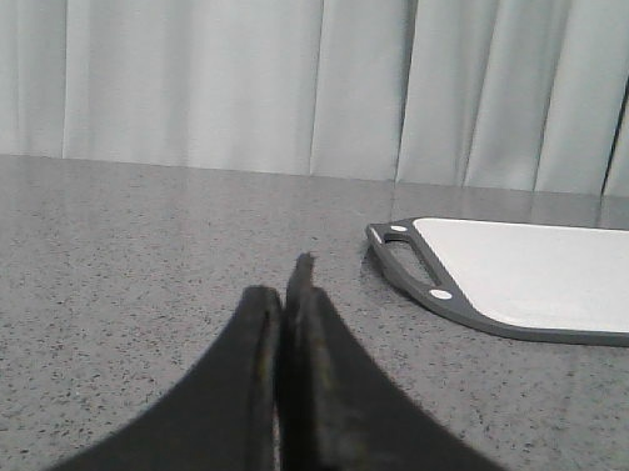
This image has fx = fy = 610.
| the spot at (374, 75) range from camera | 0.750 m |
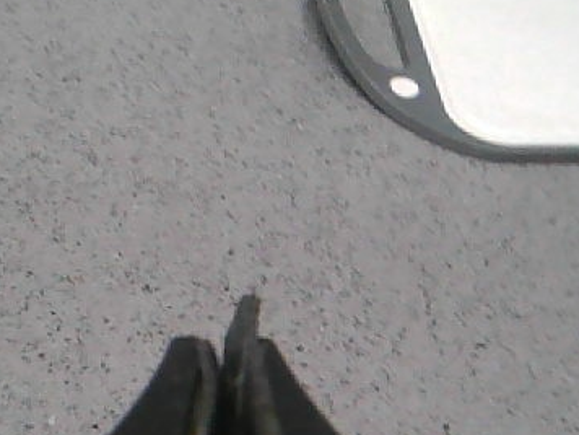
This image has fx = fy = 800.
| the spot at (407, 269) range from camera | 0.349 m |
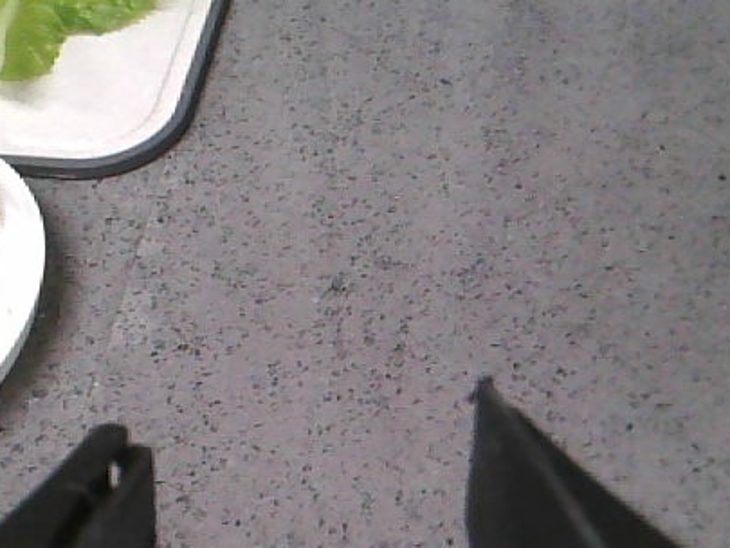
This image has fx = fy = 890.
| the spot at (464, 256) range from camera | 0.355 m |
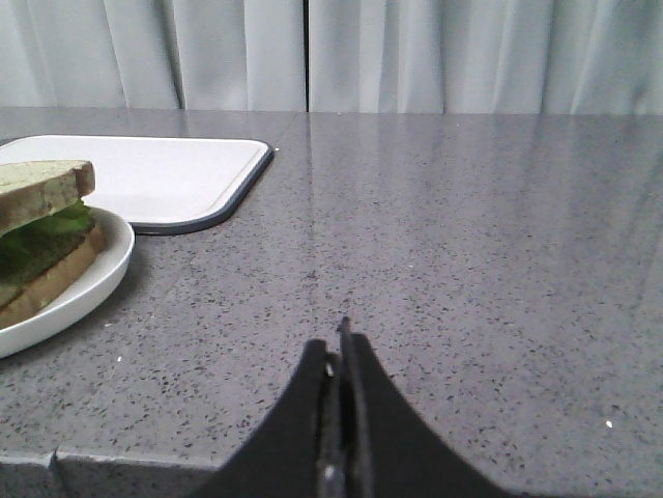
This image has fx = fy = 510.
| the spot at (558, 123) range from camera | 0.677 m |
